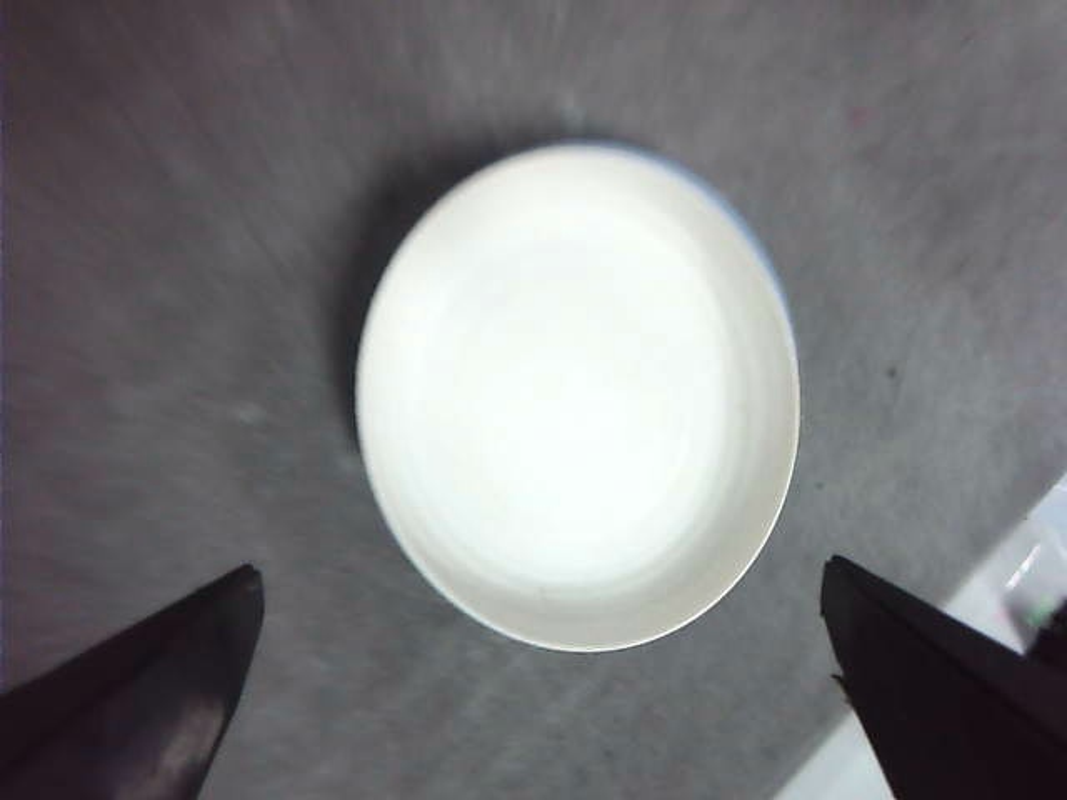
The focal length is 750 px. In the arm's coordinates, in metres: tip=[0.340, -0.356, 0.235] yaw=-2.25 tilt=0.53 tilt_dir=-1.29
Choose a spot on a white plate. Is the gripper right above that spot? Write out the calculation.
White plate: pixel (579, 390)
Going straight down, the gripper lands at: (402, 508)
Offset right in the picture ≈ 0.082 m
Offset up in the picture ≈ 0.050 m
Picture right, in the arm's axes = (cos(yaw), sin(yaw)) = (cos(-2.25), sin(-2.25)) = (-0.628, -0.778)
Picture up, in the arm's axes = (-sin(yaw), cos(yaw)) = (0.778, -0.628)
Move = offset right · picture right + offset up · picture up = 0.082 · (-0.628, -0.778) + 0.050 · (0.778, -0.628) = (-0.013, -0.095) m
New position = tip + move = (0.340, -0.356) + (-0.013, -0.095) = (0.327, -0.451) m
Length of the move = √((-0.013)² + (-0.095)²) = 0.096 m
Lined up (within 0.02 m)? 0.096 ≥ 0.02, so no
